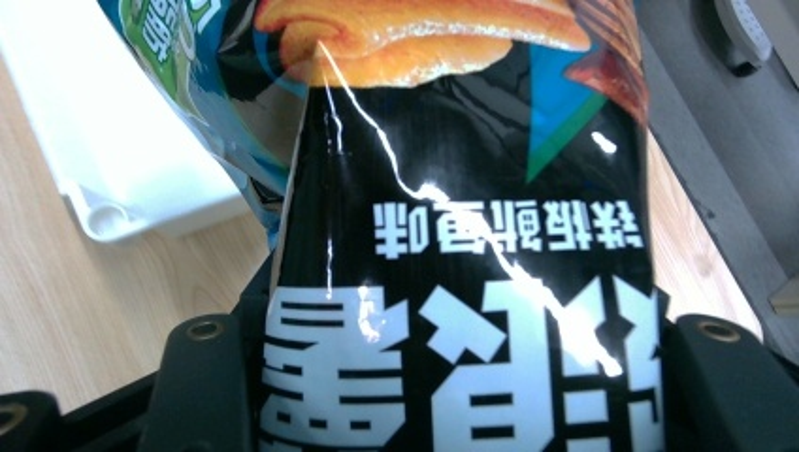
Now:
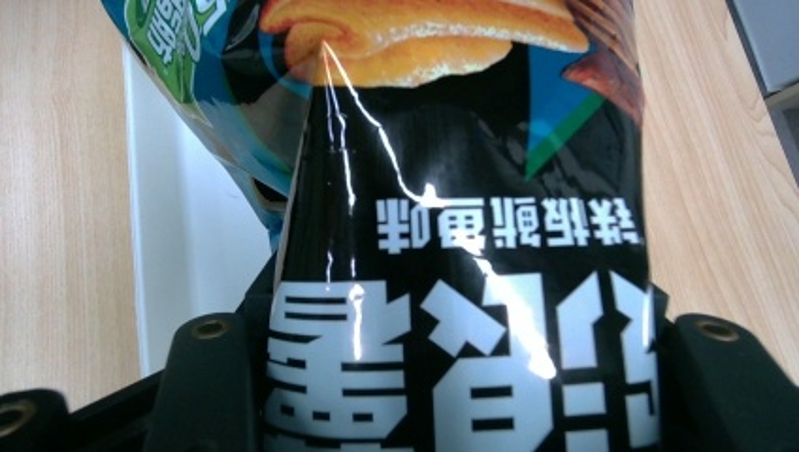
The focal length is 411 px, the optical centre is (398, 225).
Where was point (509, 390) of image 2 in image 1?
moved
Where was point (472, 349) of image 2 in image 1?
moved
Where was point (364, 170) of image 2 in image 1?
moved
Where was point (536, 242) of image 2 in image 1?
moved
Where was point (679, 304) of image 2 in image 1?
hidden
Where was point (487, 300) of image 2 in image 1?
moved
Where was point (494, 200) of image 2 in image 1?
moved
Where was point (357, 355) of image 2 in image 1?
moved
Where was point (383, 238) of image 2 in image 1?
moved
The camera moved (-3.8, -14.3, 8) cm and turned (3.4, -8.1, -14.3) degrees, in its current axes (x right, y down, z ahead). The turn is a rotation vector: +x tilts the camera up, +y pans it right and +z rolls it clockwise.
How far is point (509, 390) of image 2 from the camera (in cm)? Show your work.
Match in image 1: it moved, so can't triangulate
Estimated depth ≈ 5.6 cm
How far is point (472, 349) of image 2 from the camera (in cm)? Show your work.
Match in image 1: it moved, so can't triangulate
Estimated depth ≈ 5.7 cm
